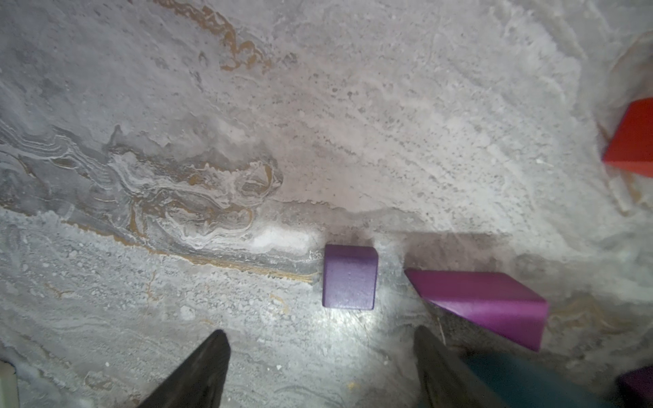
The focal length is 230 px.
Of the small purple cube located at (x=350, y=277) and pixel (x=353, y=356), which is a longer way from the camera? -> Pixel (x=353, y=356)
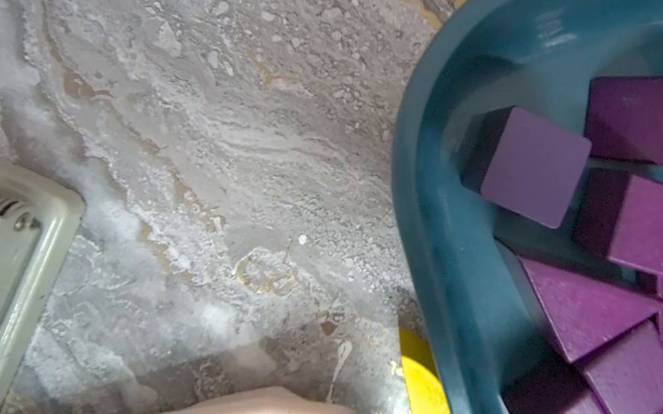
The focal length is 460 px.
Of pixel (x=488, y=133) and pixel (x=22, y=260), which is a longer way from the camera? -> Pixel (x=22, y=260)
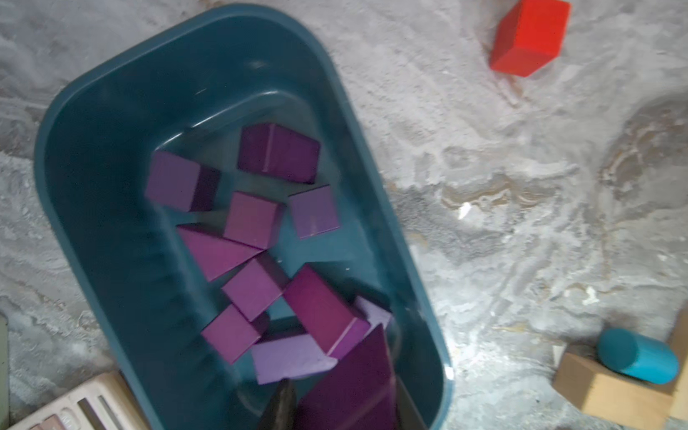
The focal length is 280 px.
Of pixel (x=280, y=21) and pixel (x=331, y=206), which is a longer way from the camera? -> Pixel (x=331, y=206)
